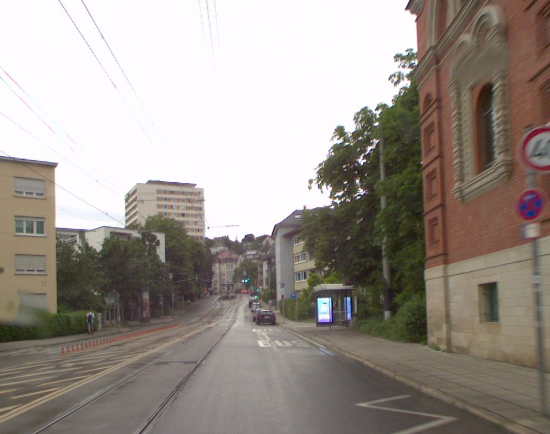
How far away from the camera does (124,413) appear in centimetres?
702

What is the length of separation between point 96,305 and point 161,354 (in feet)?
100

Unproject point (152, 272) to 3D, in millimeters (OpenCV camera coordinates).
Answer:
(-18573, 8241, 74781)

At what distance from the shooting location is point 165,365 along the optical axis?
13.8m

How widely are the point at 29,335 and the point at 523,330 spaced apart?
27.9 metres

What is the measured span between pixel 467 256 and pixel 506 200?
243cm

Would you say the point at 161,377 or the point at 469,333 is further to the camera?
the point at 469,333

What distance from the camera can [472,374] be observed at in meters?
10.6

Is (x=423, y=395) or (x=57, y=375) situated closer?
(x=423, y=395)

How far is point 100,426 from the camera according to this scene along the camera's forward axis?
630 centimetres

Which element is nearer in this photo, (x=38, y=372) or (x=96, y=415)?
(x=96, y=415)

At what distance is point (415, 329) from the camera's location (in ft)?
62.6

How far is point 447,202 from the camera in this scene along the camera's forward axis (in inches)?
633

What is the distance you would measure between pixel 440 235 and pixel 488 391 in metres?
8.37

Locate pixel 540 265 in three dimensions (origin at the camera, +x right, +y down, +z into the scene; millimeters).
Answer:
(5231, 1027, 10809)

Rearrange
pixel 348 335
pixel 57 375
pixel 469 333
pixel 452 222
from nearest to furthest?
pixel 57 375 < pixel 469 333 < pixel 452 222 < pixel 348 335

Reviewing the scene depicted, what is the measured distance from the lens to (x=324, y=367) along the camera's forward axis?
1313 cm

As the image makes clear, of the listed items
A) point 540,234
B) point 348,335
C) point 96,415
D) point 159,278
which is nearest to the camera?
point 96,415

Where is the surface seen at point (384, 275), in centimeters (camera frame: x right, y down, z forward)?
(530, 297, 2612)

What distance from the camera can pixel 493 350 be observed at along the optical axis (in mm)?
12820

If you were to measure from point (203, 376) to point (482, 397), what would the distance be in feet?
19.5

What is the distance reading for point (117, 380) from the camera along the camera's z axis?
1095 cm

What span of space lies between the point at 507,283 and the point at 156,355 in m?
11.0
